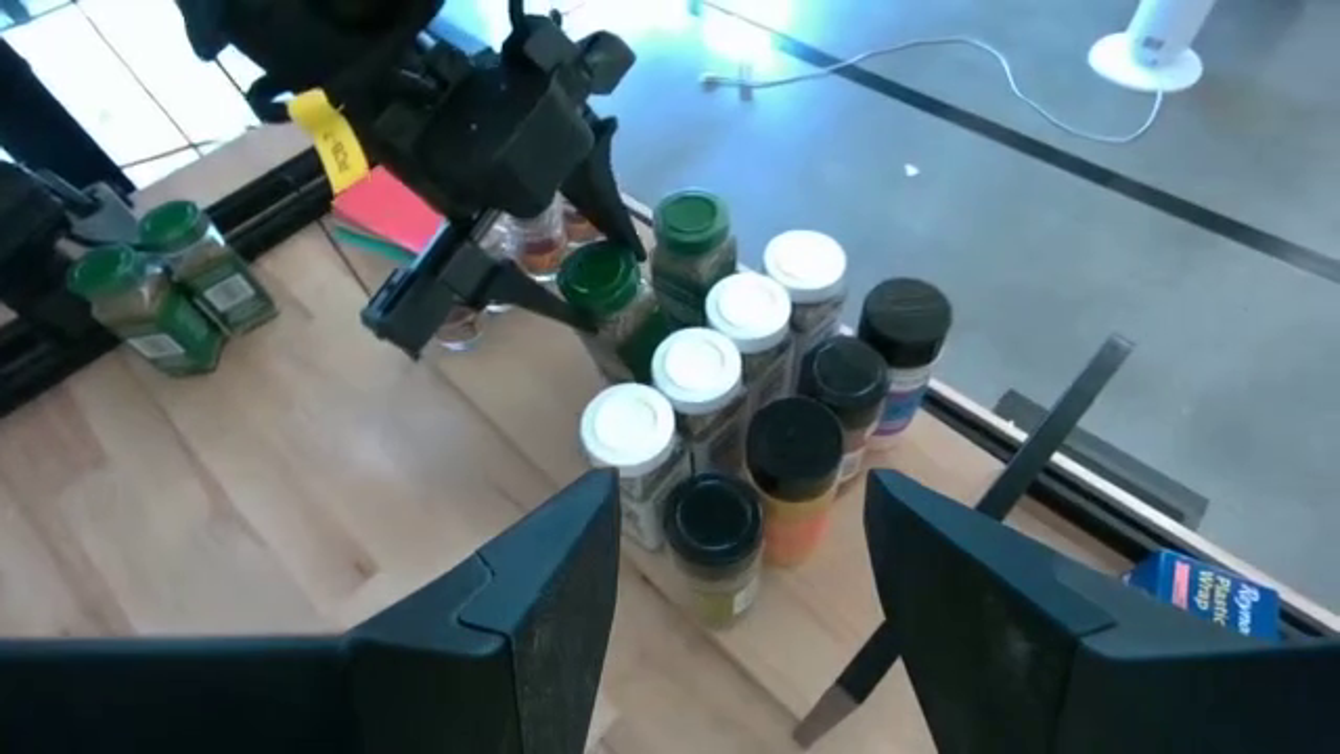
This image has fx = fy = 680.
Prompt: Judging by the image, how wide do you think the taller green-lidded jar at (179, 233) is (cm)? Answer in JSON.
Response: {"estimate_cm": 4.4}

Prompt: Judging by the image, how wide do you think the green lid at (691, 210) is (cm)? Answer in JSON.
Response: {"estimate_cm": 4.4}

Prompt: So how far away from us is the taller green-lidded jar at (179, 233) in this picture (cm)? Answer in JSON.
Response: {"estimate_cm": 49.1}

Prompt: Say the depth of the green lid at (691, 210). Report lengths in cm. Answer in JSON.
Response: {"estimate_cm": 39.6}

